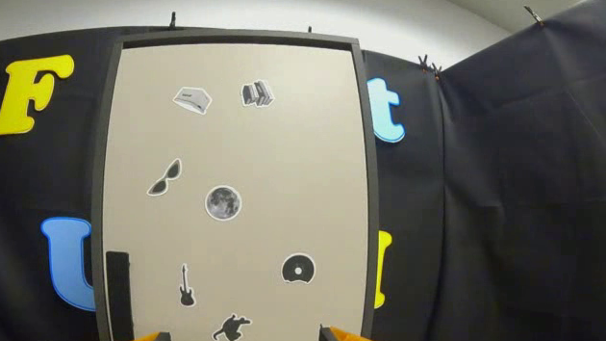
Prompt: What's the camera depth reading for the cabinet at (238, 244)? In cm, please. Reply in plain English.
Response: Estimated at 37.2 cm.

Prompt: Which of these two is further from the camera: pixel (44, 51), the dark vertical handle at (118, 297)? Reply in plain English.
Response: Pixel (44, 51) lies farther out.

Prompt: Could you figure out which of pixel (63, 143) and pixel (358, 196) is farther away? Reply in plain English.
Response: It's pixel (63, 143).

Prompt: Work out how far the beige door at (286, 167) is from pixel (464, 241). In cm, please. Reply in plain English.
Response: Approximately 82.4 cm.

